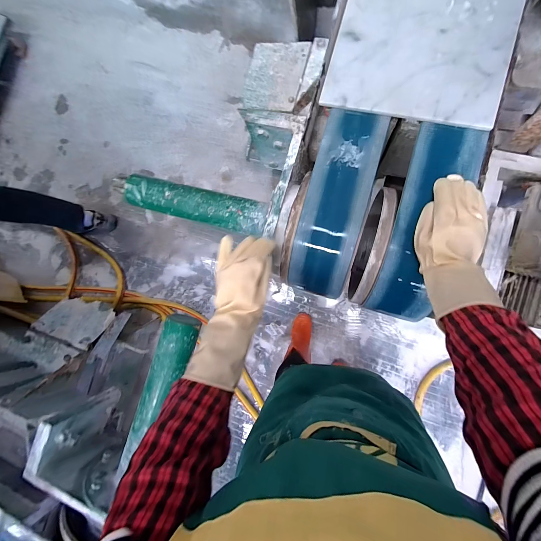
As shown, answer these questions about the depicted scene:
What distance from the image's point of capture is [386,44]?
48.7 centimetres

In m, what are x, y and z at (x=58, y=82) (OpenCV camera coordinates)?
(-1.184, -1.053, 1.496)

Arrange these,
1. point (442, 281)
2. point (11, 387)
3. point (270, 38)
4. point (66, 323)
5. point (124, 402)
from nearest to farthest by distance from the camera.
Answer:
point (442, 281) < point (11, 387) < point (66, 323) < point (124, 402) < point (270, 38)

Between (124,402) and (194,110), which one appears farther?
(194,110)

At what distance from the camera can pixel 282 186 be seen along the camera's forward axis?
560mm

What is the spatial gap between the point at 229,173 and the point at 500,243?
1.200 meters

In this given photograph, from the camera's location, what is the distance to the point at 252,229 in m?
0.655

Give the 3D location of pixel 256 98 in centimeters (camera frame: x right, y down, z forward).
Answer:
(-5.0, -62.6, 96.0)

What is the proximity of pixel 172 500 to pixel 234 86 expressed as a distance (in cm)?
161.5

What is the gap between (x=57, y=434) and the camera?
1.956 feet

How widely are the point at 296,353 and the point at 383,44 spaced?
3.083 ft

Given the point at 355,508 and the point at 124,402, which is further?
the point at 124,402

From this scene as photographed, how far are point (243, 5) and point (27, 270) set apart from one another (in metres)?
1.823

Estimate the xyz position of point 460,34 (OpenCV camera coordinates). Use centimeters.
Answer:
(33.5, -41.4, 45.8)

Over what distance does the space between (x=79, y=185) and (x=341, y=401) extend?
1709 millimetres

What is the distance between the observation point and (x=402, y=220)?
1.545ft

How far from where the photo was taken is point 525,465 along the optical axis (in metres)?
0.176

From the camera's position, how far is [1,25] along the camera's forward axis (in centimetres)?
144.2

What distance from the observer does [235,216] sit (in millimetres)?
647

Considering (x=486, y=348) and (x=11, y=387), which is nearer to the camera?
(x=486, y=348)

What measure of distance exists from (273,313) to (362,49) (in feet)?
3.286

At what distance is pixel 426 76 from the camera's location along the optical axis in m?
0.468

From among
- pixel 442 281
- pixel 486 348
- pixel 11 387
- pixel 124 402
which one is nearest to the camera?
pixel 486 348
